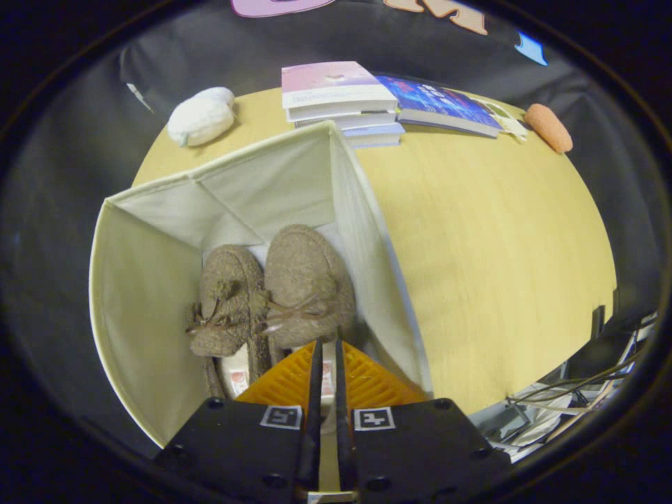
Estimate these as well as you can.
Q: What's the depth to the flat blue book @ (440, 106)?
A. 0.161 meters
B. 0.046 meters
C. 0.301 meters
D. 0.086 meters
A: C
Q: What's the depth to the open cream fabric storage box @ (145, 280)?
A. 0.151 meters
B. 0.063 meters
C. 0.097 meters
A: A
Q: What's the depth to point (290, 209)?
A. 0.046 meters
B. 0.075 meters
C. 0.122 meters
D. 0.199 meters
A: D
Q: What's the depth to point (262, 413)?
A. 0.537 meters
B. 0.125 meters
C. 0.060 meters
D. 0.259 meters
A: C
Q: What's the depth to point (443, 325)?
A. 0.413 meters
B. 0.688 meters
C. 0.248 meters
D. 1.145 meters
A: C
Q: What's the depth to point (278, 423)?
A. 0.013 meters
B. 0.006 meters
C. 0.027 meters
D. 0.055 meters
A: D
